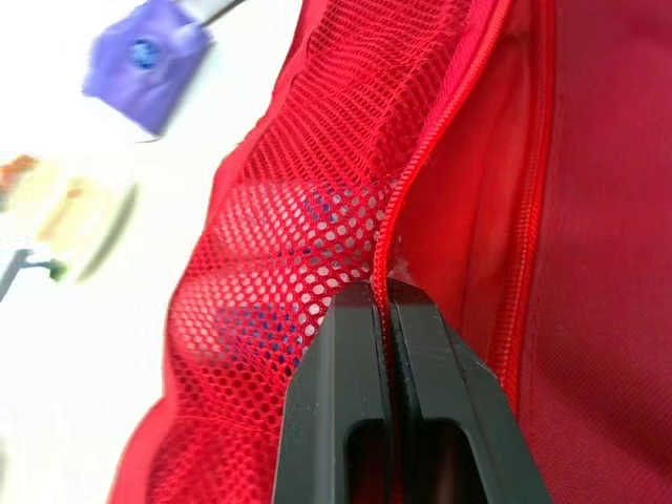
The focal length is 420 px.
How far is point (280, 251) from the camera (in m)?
0.119
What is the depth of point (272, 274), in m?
0.117
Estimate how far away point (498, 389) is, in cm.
6.3
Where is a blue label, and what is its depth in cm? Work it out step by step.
Position in the image: (145, 49)
Opposite edges: (145, 38), (145, 69)
Apparent span = 69 − 38 = 31 px
Real span ≈ 2.8 cm
Depth = focal length × real span / apparent span = 420 × 2.8 / 31 = 37.9 cm
